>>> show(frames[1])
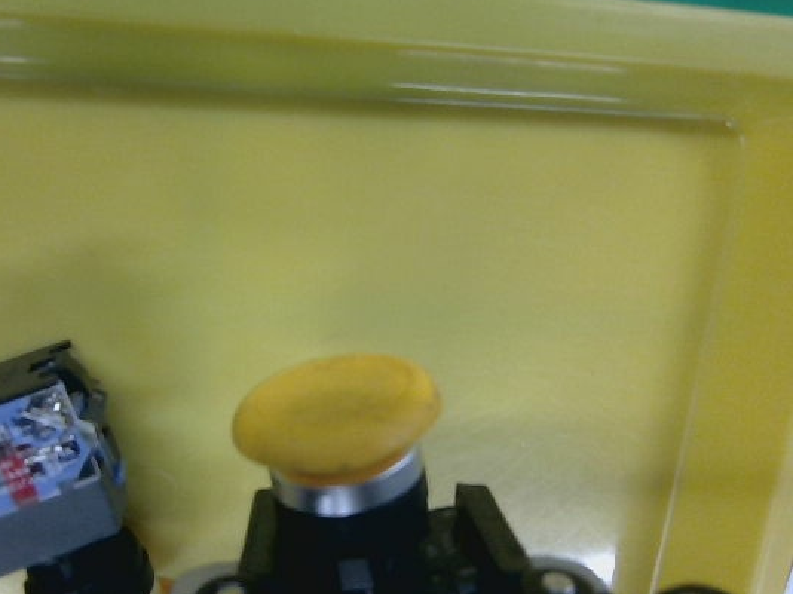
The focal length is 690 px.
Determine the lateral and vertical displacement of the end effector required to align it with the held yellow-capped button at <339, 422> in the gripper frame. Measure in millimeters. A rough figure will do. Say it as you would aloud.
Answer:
Left eight millimetres, then up twenty-nine millimetres.
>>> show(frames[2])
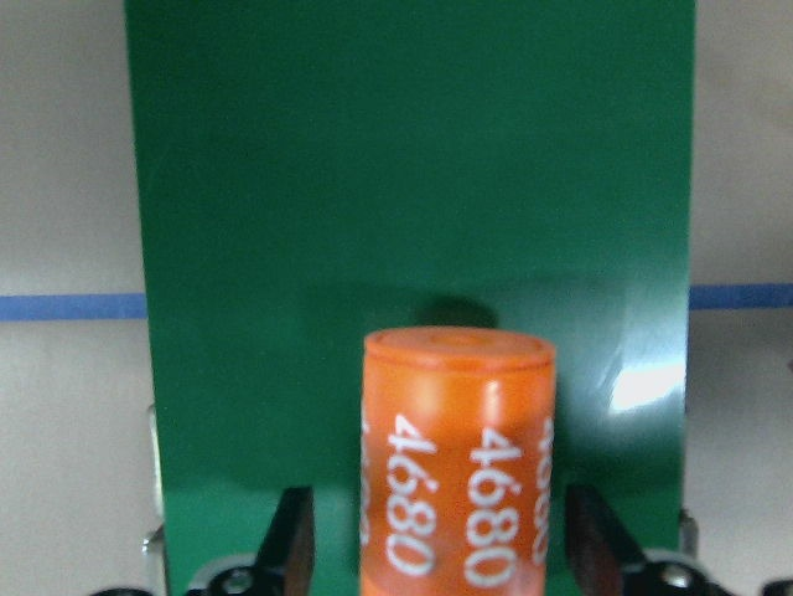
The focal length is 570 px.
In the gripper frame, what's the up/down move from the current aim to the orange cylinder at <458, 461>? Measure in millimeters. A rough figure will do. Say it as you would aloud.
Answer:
Up twenty-six millimetres.
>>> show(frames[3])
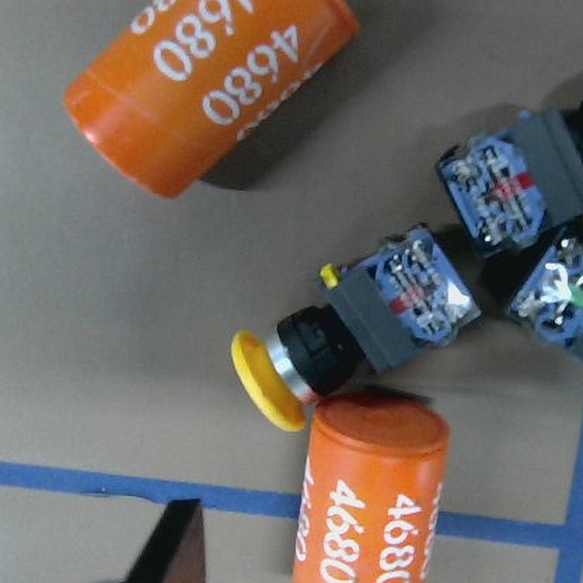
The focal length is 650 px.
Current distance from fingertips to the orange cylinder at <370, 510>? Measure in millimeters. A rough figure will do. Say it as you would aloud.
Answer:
Forty millimetres.
